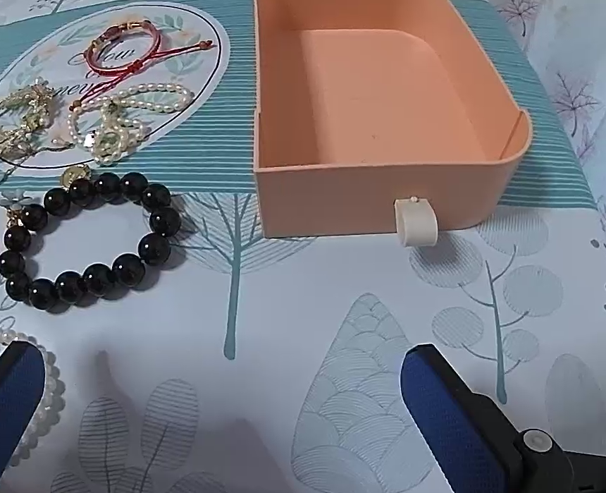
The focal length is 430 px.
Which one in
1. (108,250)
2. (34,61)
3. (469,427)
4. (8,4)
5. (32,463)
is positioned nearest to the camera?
(469,427)

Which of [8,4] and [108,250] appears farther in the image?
[8,4]

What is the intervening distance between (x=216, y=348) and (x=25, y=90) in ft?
0.80

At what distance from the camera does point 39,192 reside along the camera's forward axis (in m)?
0.22

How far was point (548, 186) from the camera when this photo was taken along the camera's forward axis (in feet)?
0.74

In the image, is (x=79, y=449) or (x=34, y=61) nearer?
(x=79, y=449)

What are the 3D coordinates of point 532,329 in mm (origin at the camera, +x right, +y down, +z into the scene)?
(111, 39, 183)

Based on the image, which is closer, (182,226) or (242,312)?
(242,312)

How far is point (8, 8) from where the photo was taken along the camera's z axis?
1.174 feet

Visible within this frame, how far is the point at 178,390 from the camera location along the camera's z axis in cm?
16.9

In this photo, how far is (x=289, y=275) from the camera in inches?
7.73

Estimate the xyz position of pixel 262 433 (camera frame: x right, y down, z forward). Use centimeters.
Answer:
(-1.4, 7.5, 16.1)

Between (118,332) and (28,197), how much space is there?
104 mm

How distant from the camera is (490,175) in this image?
17.5 cm

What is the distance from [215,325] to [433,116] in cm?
17.5

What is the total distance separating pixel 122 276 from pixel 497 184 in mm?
176

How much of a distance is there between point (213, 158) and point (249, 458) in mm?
156

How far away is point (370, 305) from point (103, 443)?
0.429ft

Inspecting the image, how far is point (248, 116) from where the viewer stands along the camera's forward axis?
0.25 m

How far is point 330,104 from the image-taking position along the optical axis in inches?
9.90

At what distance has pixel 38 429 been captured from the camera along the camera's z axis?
0.15 m

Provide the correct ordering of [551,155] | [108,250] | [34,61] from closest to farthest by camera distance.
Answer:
[108,250]
[551,155]
[34,61]

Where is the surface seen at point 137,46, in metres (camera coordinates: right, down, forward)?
(-0.123, -0.156, 0.290)
